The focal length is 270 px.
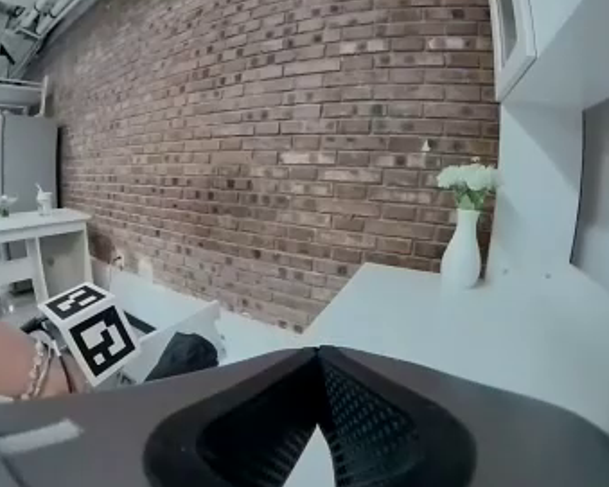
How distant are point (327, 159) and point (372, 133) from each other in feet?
0.599

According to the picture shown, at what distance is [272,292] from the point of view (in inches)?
45.55

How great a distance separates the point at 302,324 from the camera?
3.701ft

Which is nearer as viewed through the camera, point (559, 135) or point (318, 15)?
point (559, 135)

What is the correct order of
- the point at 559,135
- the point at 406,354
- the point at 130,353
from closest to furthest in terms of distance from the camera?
the point at 130,353 < the point at 406,354 < the point at 559,135

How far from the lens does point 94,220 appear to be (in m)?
1.729

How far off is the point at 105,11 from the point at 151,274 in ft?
6.549

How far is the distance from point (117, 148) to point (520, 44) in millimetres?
1941

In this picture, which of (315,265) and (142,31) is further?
(142,31)

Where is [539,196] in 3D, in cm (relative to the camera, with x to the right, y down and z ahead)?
(62.1, -11.2, 56.4)

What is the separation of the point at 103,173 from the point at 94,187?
18.6 cm

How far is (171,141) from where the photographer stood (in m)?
1.240

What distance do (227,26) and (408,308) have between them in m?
1.327

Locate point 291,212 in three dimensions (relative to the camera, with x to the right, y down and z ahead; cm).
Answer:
(-4.9, -11.7, 103.9)

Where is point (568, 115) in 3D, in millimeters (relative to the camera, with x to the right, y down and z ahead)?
(693, -322, 479)

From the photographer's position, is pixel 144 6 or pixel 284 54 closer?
pixel 284 54

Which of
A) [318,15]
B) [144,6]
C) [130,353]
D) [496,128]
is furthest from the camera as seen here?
[144,6]

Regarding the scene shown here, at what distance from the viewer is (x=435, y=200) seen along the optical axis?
32.02 inches

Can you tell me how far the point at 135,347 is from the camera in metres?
0.248

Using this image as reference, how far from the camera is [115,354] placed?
228mm

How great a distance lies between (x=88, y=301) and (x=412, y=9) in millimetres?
1121

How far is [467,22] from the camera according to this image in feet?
2.052

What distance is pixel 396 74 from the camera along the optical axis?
77.0cm
